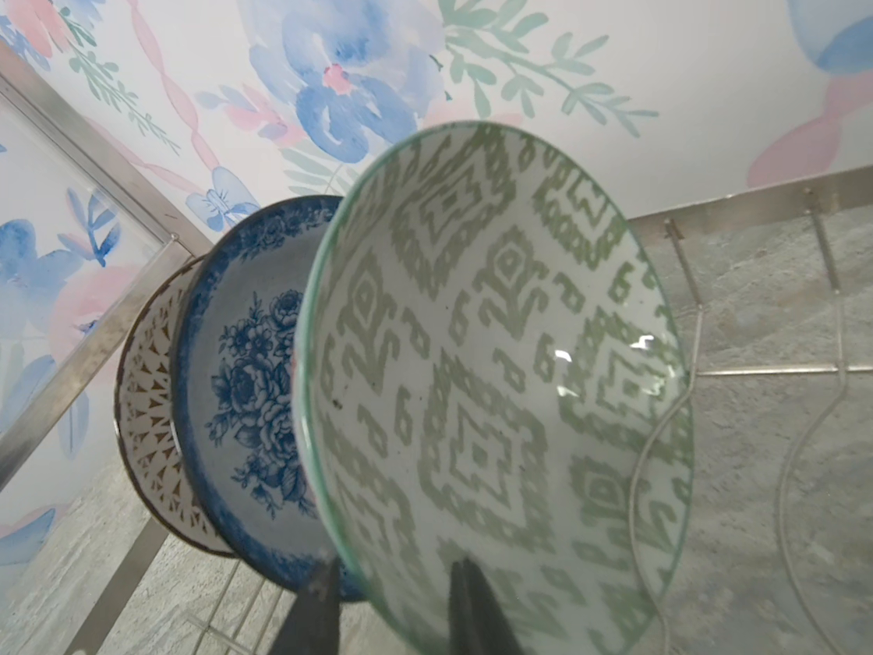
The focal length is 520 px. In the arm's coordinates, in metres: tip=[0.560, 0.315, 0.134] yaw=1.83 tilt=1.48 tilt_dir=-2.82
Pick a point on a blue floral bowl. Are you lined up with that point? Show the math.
Blue floral bowl: at (243, 391)
Going straight down, the gripper lands at: (403, 591)
Gap right in the image ≈ -0.059 m
Gap up in the image ≈ 0.077 m
Image right, in the arm's axes = (cos(yaw), sin(yaw)) = (cos(1.83), sin(1.83)) = (-0.256, 0.967)
Image up, in the arm's axes = (-sin(yaw), cos(yaw)) = (-0.967, -0.256)
Move = gap right × image right + gap up × image up = -0.059 × (-0.256, 0.967) + 0.077 × (-0.967, -0.256) = (-0.059, -0.077) m
New position = tip + move = (0.560, 0.315) + (-0.059, -0.077) = (0.501, 0.238) m
Distance to move = √((-0.059)² + (-0.077)²) = 0.097 m
Lined up (within 0.02 m)? 0.097 ≥ 0.02, so no
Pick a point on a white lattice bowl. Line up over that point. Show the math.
White lattice bowl: at (147, 407)
Going straight down, the gripper lands at: (403, 591)
Gap right in the image ≈ -0.094 m
Gap up in the image ≈ 0.080 m
Image right, in the arm's axes = (cos(yaw), sin(yaw)) = (cos(1.83), sin(1.83)) = (-0.256, 0.967)
Image up, in the arm's axes = (-sin(yaw), cos(yaw)) = (-0.967, -0.256)
Move = gap right × image right + gap up × image up = -0.094 × (-0.256, 0.967) + 0.080 × (-0.967, -0.256) = (-0.053, -0.111) m
New position = tip + move = (0.560, 0.315) + (-0.053, -0.111) = (0.507, 0.204) m
Distance to move = √((-0.053)² + (-0.111)²) = 0.123 m
Lined up before the move (within 0.02 m)? 0.123 ≥ 0.02, so no
